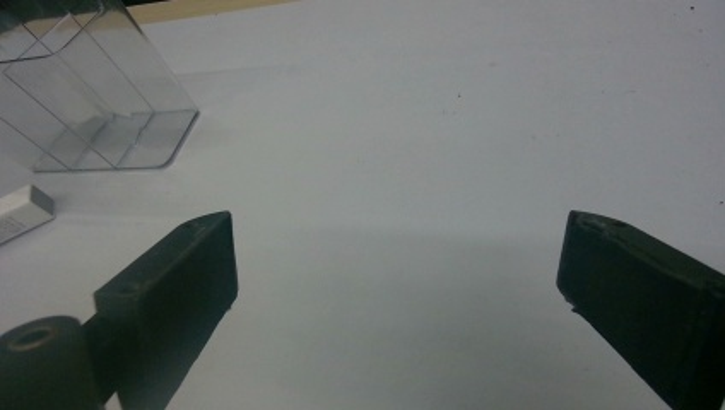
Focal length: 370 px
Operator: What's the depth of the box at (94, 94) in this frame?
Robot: About 7.9 inches.
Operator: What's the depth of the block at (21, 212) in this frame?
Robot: About 8.9 inches.
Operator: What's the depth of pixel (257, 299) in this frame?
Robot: About 6.9 inches.
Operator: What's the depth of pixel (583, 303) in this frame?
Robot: About 3.4 inches.
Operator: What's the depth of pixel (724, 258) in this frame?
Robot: About 5.6 inches.
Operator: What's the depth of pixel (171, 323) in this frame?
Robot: About 2.6 inches.
